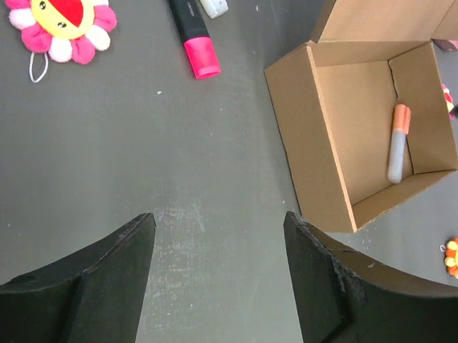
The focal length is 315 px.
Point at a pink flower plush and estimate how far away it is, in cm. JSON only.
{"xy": [61, 19], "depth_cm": 21.5}
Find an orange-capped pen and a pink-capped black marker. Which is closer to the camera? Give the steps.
Orange-capped pen: at (397, 143), depth ≈ 44.3 cm
Pink-capped black marker: at (192, 31), depth ≈ 27.2 cm
Depths: 27.2 < 44.3
Answer: pink-capped black marker
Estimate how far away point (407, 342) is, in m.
0.056
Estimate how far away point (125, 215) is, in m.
0.244
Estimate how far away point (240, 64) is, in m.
0.318
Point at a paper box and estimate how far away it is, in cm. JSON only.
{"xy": [323, 147], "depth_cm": 29.5}
